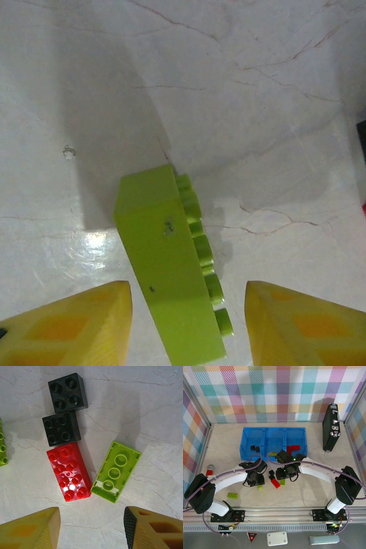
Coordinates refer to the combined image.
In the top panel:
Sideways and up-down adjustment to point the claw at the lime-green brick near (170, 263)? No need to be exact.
left: 5 mm, up: 13 mm
